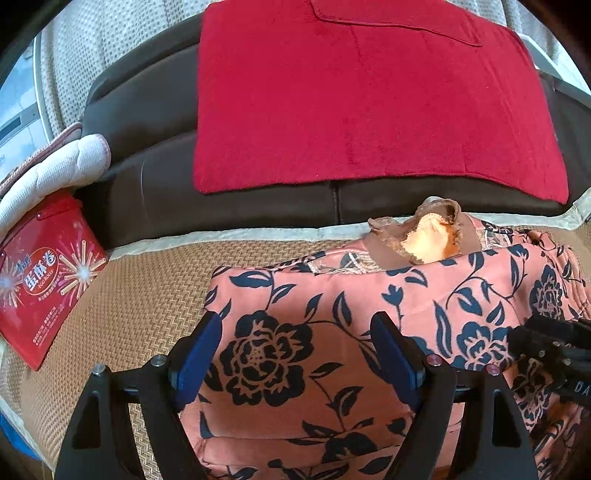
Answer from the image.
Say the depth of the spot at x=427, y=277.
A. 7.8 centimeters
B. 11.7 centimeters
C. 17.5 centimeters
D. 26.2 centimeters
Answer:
C
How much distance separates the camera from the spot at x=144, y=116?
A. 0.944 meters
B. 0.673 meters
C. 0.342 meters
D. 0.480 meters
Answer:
C
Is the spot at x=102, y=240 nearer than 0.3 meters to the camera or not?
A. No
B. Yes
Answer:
A
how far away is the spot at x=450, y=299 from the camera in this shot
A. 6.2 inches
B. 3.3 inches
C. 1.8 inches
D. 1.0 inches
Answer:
A
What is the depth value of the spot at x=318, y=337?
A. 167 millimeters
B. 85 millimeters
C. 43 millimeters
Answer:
A
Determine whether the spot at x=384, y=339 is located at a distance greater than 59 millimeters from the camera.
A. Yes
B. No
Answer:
A
